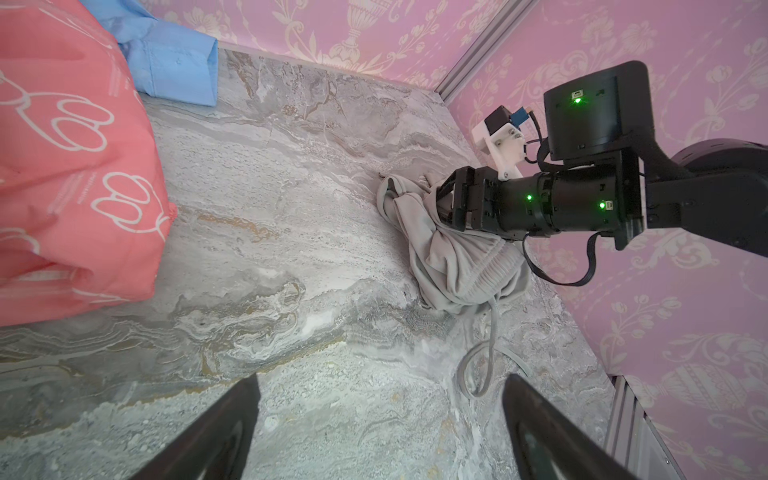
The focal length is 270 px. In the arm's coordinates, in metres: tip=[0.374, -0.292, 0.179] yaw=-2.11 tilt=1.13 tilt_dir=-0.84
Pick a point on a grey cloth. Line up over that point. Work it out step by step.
Grey cloth: at (468, 265)
Going straight down, the gripper lands at: (263, 409)
Gap right in the picture ≈ 0.187 m
Gap up in the picture ≈ 0.137 m
Picture right, in the arm's axes = (cos(yaw), sin(yaw)) = (cos(-2.11), sin(-2.11)) = (-0.513, -0.858)
Picture up, in the arm's axes = (-sin(yaw), cos(yaw)) = (0.858, -0.513)
Move = gap right · picture right + gap up · picture up = 0.187 · (-0.513, -0.858) + 0.137 · (0.858, -0.513) = (0.022, -0.231) m
New position = tip + move = (0.374, -0.292) + (0.022, -0.231) = (0.396, -0.523) m
Length of the move = √(0.022² + (-0.231)²) = 0.232 m
Lined up before the move (within 0.02 m)? 0.232 ≥ 0.02, so no
